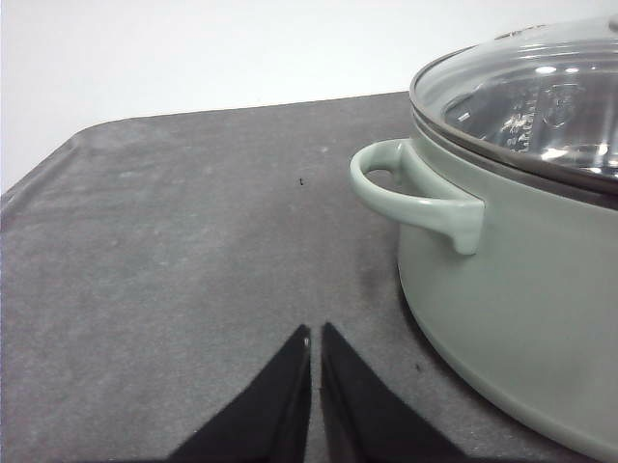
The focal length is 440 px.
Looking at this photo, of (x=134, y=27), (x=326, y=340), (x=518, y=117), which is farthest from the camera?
(x=134, y=27)

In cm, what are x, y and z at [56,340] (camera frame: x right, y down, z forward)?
(-18.5, 7.7, 30.9)

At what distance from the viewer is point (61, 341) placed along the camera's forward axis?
12.10 inches

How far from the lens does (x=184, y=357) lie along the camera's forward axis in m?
0.28

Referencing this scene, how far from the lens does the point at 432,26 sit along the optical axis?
667 millimetres

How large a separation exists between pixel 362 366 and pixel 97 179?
0.53 m

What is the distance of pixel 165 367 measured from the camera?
0.919 ft

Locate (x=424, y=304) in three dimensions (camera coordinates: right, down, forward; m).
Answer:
(0.056, 0.040, 0.239)

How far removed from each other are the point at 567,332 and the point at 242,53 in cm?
64.0

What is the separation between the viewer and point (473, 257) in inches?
7.13

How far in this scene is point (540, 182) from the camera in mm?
147

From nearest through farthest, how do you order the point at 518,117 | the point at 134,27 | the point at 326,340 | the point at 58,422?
the point at 326,340 < the point at 58,422 < the point at 518,117 < the point at 134,27

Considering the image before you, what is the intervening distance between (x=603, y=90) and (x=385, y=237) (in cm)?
18.8

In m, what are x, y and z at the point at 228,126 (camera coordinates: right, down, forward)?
(-0.141, -0.158, 0.667)

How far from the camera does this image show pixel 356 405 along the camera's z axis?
83 millimetres

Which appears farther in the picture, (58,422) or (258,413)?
(58,422)

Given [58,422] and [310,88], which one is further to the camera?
[310,88]

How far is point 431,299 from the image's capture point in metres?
0.23

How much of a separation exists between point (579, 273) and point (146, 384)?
0.24 metres

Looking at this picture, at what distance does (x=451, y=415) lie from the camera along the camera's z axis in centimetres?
23.3

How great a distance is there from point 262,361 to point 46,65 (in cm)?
65.3

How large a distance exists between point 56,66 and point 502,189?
74.6 cm

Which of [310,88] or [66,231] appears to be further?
[310,88]
